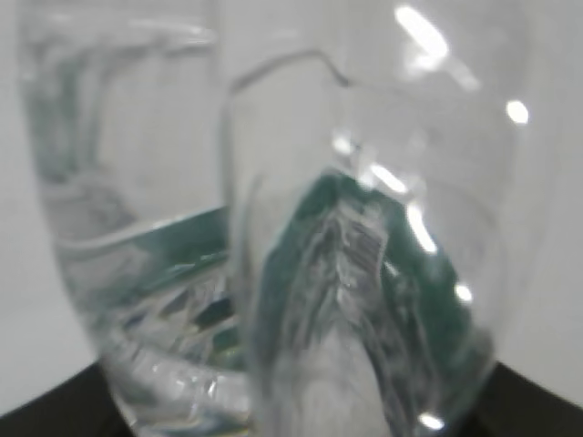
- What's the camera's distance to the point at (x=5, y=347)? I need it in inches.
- 10.3 in
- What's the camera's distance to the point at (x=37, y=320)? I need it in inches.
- 10.8 in
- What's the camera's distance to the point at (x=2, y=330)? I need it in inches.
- 10.2 in
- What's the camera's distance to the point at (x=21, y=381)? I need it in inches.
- 10.4 in
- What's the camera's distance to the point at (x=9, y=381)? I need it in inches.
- 10.2 in
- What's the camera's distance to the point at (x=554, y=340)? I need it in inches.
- 12.6 in
